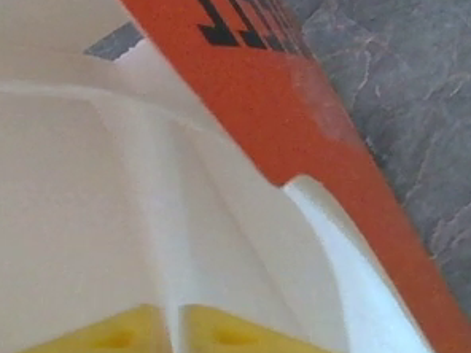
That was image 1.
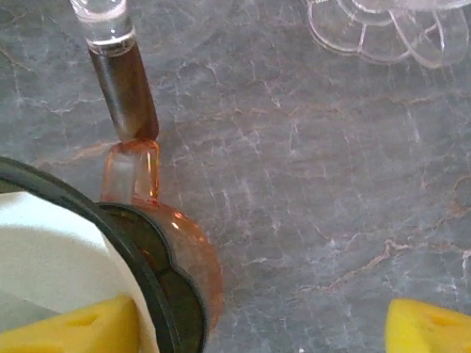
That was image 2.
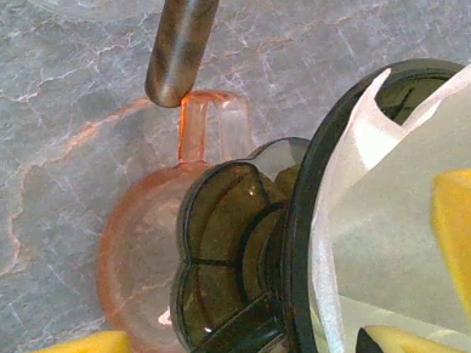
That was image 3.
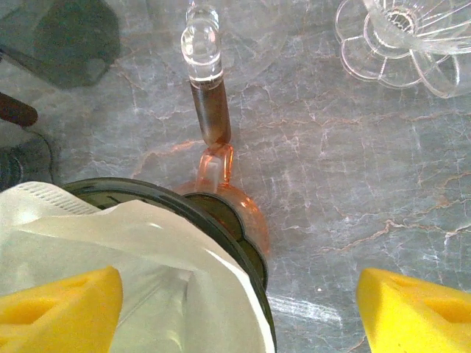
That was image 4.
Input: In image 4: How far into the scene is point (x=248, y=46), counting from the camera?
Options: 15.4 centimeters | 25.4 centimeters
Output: 25.4 centimeters
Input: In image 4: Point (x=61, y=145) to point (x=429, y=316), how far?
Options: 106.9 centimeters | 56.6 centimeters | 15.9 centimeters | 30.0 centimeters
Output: 30.0 centimeters
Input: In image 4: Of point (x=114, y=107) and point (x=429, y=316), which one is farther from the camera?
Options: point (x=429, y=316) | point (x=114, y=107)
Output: point (x=114, y=107)
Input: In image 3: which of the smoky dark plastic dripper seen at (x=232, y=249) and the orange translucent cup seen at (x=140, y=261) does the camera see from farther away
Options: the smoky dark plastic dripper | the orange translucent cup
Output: the orange translucent cup
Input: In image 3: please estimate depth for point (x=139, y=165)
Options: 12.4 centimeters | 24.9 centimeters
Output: 24.9 centimeters
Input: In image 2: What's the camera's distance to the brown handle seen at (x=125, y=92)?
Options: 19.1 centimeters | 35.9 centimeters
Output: 19.1 centimeters
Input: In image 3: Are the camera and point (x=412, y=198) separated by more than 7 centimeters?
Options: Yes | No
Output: Yes
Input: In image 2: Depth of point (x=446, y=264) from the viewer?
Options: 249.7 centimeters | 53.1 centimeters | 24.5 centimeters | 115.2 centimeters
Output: 24.5 centimeters
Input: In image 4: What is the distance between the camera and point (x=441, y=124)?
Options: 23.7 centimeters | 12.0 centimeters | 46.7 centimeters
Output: 23.7 centimeters
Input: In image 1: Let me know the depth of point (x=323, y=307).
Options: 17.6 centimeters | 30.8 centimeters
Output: 17.6 centimeters
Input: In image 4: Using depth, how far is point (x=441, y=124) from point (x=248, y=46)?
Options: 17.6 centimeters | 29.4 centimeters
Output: 17.6 centimeters
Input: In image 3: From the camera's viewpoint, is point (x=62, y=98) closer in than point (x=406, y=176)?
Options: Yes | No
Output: No
